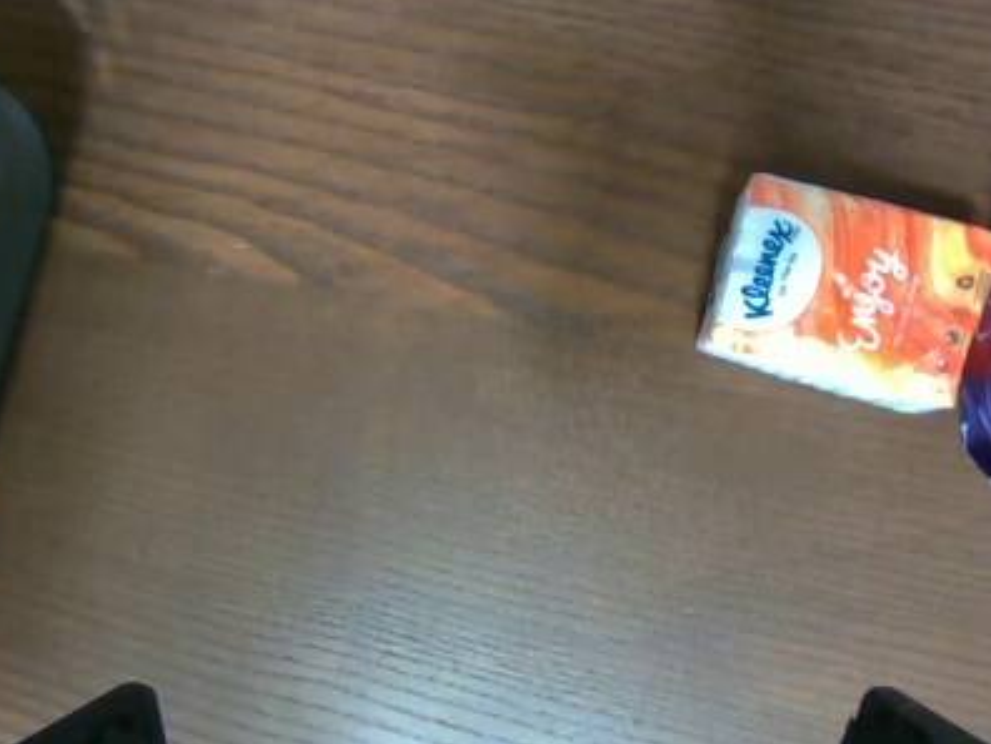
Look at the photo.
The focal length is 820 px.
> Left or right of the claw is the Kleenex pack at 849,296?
right
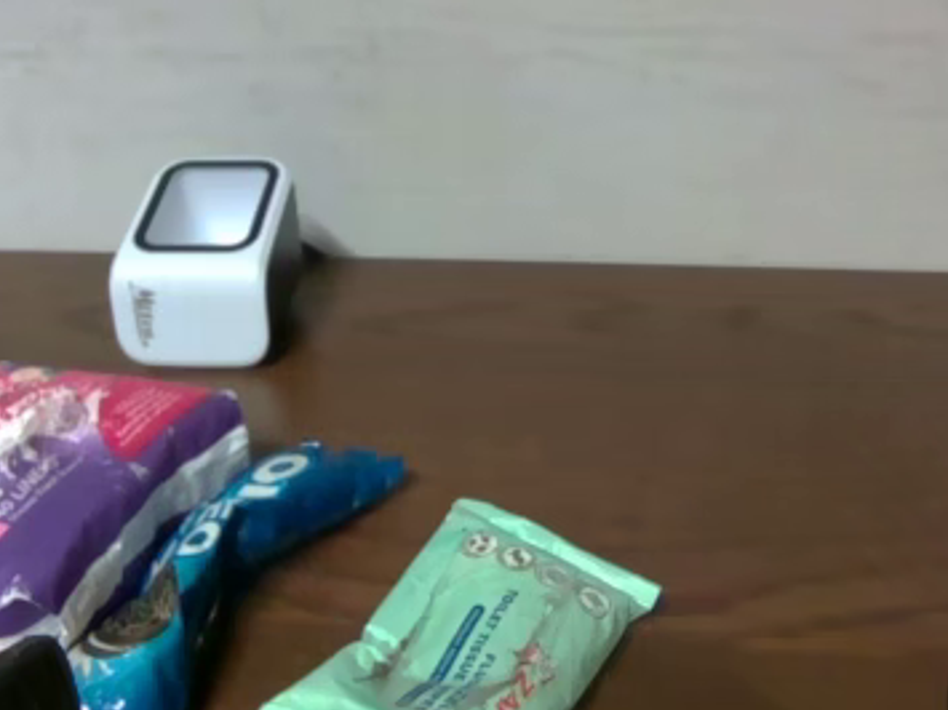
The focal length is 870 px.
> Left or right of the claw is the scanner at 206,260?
left
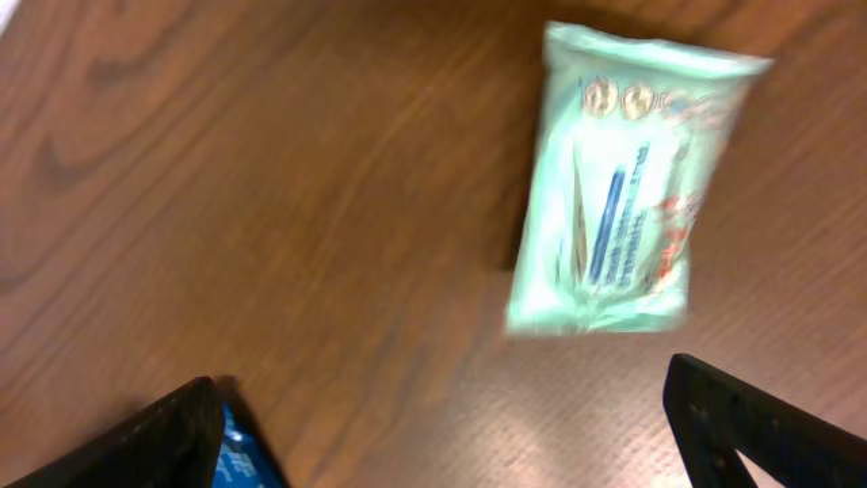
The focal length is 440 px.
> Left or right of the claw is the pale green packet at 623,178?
right
